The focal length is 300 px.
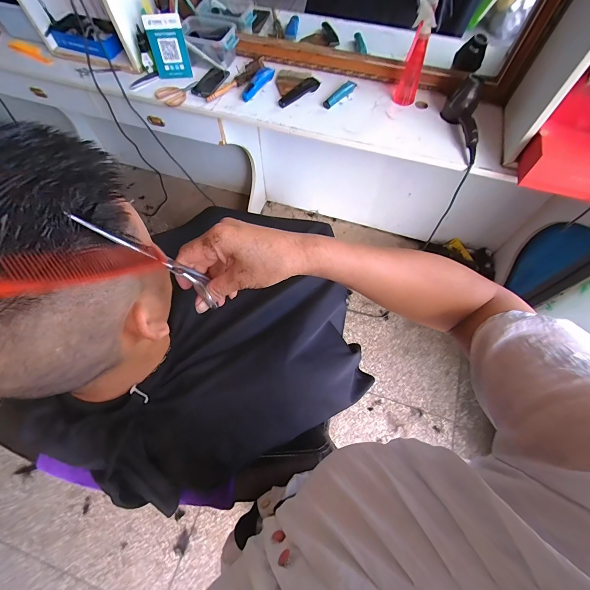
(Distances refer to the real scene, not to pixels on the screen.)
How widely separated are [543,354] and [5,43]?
6.222 feet

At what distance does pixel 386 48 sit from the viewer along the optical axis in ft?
4.013

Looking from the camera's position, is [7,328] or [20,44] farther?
[20,44]

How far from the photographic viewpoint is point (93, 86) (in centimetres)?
107.7

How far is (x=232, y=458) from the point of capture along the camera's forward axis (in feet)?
1.425

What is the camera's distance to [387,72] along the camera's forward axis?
3.453 ft

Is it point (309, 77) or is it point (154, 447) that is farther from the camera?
point (309, 77)

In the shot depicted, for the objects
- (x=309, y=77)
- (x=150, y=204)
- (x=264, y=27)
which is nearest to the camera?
(x=309, y=77)

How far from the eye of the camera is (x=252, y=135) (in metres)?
1.404

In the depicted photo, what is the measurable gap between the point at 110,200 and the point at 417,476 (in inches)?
12.90

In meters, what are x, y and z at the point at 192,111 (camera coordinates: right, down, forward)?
(-0.352, -0.630, 1.020)

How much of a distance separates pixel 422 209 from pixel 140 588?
6.104 ft

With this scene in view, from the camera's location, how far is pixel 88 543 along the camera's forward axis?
1080 mm

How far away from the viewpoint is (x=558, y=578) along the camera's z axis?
0.444 ft

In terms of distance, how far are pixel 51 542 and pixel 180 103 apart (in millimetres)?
1624

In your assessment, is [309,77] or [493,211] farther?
[493,211]

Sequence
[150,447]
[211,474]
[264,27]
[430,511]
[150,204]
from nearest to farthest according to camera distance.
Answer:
[430,511] → [150,447] → [211,474] → [264,27] → [150,204]

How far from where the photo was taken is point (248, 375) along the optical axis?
17.64 inches

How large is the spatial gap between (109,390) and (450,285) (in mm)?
376

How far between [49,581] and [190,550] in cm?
47.9

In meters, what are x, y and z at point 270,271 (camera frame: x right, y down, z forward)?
(-0.021, -0.021, 0.266)

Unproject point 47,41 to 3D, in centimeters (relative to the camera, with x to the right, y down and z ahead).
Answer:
(-92.2, -94.4, 110.7)

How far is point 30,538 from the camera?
3.560 feet
